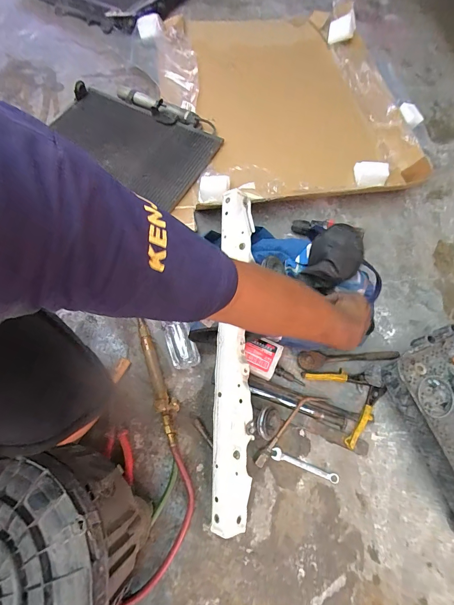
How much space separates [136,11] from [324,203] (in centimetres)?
101.1

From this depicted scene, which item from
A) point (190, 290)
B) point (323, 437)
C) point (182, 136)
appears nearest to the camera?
point (190, 290)

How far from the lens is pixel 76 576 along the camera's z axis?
36.6 centimetres

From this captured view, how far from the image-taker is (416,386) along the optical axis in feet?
2.227

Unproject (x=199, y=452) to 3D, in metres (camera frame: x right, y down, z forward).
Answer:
(-0.059, 0.324, 0.678)

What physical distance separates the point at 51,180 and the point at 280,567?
29.13 inches

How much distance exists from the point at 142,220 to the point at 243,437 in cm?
51.4

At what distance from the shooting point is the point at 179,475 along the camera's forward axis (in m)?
0.655

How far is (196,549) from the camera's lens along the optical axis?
0.609 meters

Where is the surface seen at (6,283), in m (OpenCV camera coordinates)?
(-0.136, -0.012, 0.194)

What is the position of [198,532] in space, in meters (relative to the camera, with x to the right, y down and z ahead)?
(-0.056, 0.453, 0.620)

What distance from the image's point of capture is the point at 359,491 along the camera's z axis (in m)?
0.656

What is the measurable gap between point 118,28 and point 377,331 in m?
1.418

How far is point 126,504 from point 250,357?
36.7 centimetres

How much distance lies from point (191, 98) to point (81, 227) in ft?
3.302

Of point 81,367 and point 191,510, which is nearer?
point 81,367

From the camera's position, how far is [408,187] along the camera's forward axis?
929 mm

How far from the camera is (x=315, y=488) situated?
657 millimetres

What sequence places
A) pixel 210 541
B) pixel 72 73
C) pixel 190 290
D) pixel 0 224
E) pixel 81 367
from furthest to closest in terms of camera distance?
pixel 72 73, pixel 210 541, pixel 81 367, pixel 190 290, pixel 0 224

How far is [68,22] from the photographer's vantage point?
3.953ft

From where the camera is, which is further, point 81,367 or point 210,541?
point 210,541

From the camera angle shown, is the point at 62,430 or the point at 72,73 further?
the point at 72,73

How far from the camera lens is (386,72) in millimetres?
1323
